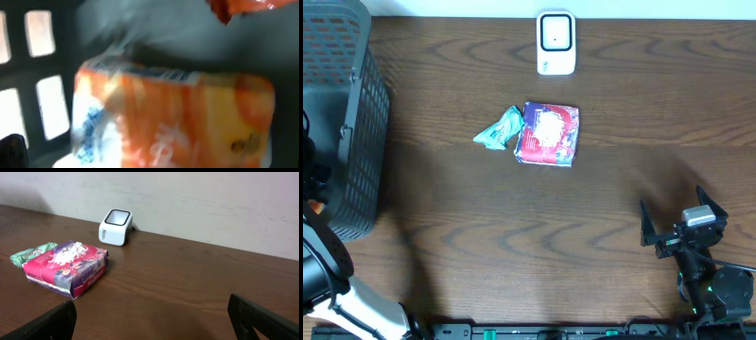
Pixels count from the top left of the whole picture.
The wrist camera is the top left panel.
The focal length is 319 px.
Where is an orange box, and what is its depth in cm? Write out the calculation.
Pixel: (173, 135)
Endpoints: (72, 119), (269, 156)
Size in pixels = √((269 − 72)² + (156 − 119)²) = 200 px
Actual size ≈ 7.3 cm
Distance from the camera = focal length × actual size / size in pixels = 319 × 7.3 / 200 = 11.6 cm
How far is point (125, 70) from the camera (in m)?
0.12
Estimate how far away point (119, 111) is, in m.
0.11
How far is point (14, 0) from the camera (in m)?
0.12
